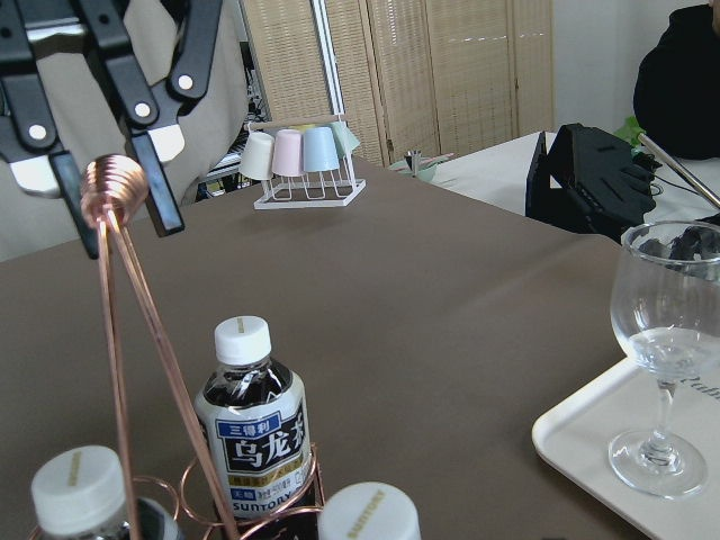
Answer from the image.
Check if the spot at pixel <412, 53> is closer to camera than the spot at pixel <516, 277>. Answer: No
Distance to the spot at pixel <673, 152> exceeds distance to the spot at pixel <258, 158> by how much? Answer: About 21.6 cm further away.
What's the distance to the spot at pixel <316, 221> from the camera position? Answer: I'd say 103.5 cm.
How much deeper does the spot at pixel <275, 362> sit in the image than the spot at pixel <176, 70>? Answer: 12.6 cm farther.
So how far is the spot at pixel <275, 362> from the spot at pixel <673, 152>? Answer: About 135.3 cm apart.
